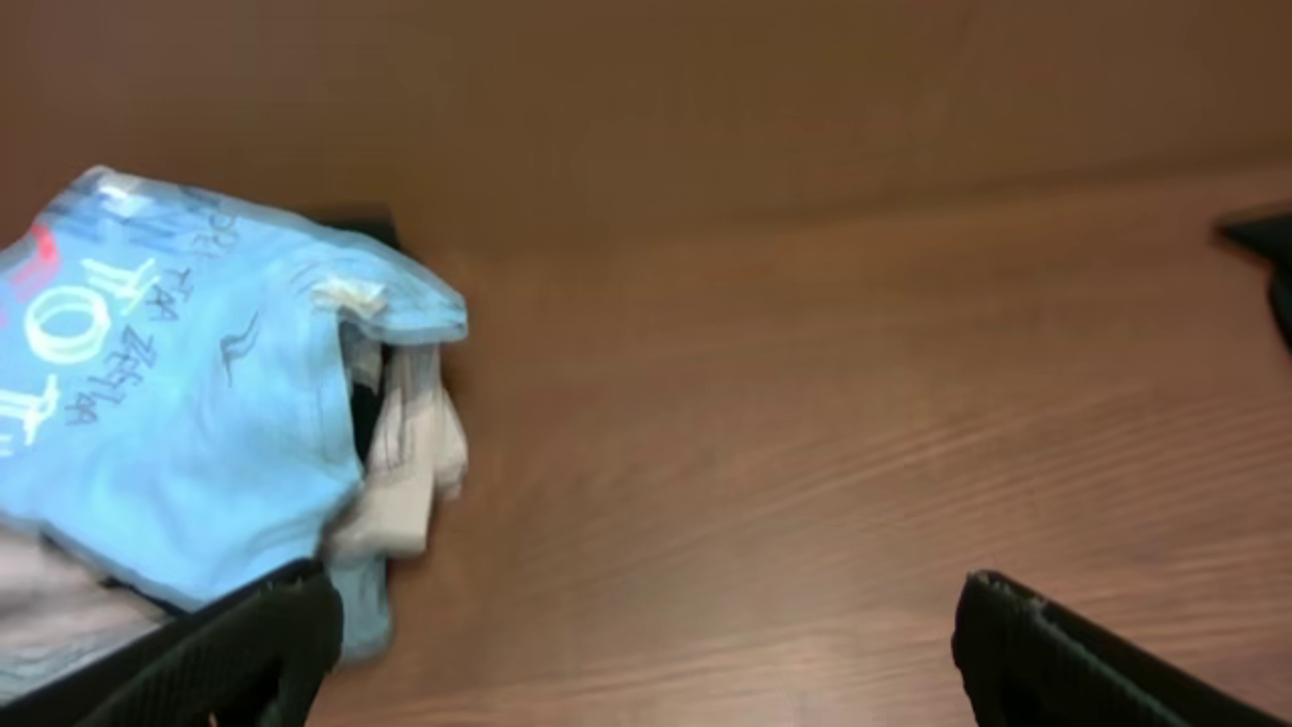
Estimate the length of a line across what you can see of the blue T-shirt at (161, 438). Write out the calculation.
Physical size ≈ 22.2 cm
Opposite edges: (101, 564), (272, 211)
Size in pixels = √((272 - 101)² + (564 - 211)²) = 392 px
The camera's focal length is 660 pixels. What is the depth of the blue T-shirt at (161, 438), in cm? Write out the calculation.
Distance = focal length · physical size / size in pixels = 660 · 22.2 / 392 = 37.4 cm
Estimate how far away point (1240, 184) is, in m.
0.657
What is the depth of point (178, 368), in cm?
34.3
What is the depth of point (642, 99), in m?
0.502
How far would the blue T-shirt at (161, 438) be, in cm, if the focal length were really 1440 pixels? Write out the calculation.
Distance = focal length · physical size / size in pixels = 1440 · 22.2 / 392 = 81.6 cm
